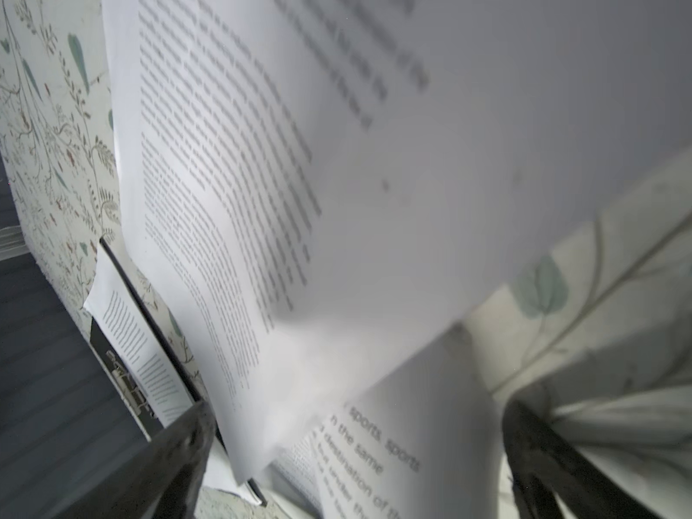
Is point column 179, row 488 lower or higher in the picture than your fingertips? lower
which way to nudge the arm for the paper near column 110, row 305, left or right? left
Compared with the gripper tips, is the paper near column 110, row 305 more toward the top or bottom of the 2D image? top
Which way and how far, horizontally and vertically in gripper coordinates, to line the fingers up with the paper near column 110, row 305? 0.306 metres left, 0.130 metres down
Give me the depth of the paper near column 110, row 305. approximately 0.361 metres
